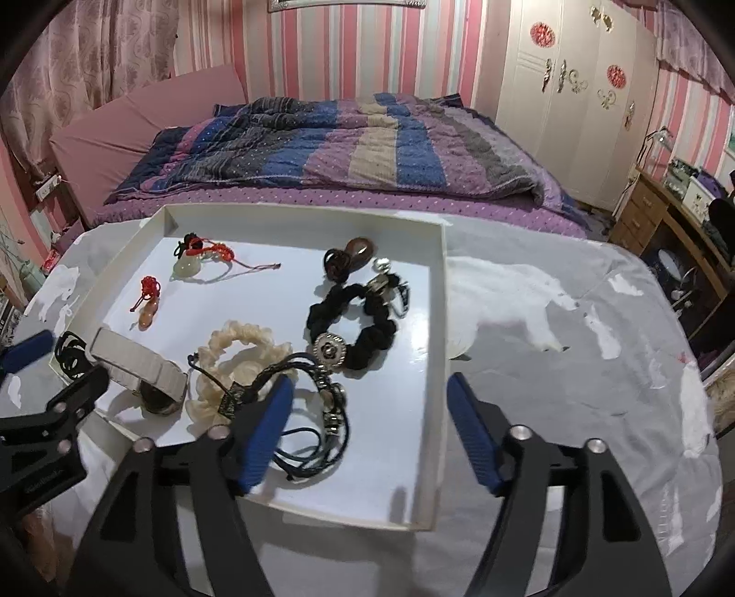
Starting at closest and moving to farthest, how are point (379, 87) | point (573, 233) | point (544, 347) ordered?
point (544, 347)
point (573, 233)
point (379, 87)

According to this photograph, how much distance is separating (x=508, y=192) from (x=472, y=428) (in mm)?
960

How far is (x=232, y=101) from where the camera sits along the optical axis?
1.85 metres

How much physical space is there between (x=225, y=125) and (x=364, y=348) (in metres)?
1.62

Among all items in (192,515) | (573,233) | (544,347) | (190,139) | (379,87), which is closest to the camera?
(192,515)

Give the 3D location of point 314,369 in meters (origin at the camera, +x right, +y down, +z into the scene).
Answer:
(-0.031, 0.040, 0.161)

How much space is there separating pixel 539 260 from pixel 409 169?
2.353ft

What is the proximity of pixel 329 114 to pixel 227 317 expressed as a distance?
144.8cm

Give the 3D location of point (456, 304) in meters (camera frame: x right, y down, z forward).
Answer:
(0.075, 0.002, 0.231)

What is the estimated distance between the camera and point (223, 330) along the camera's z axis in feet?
0.55

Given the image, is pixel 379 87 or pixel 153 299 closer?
pixel 153 299

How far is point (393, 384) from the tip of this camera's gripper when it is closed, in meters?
0.06

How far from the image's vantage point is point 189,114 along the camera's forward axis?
1391 mm

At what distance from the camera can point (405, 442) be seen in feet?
0.52

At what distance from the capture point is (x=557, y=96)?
1342 mm

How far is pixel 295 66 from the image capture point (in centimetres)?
184.0

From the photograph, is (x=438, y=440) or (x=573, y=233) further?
(x=573, y=233)

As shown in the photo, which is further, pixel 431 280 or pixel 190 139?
pixel 190 139

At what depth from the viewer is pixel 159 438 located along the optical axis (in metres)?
0.14

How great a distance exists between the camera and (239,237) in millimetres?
273

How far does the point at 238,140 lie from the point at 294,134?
0.30 meters

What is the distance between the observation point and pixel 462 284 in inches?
9.69

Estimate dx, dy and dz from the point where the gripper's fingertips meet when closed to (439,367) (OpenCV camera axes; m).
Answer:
(0.045, 0.005, 0.045)

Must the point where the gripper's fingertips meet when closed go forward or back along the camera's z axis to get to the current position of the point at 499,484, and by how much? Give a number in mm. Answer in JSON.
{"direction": "back", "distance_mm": 73}

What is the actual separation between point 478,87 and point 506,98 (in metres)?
0.57

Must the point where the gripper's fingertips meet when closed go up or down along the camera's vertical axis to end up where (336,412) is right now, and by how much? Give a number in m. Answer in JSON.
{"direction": "down", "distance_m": 0.028}

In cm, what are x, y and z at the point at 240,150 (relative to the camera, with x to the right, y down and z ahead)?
(-57.5, -67.9, 104.9)
